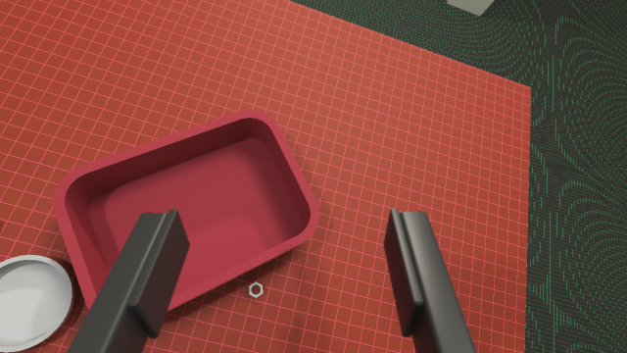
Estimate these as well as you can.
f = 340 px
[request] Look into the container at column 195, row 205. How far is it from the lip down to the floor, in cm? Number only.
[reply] 3.5
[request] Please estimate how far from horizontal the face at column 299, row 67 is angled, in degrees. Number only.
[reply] 0
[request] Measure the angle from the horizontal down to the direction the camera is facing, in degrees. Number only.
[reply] 69
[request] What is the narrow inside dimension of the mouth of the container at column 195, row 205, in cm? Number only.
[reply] 9.1
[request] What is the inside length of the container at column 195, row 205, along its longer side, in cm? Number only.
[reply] 13.6
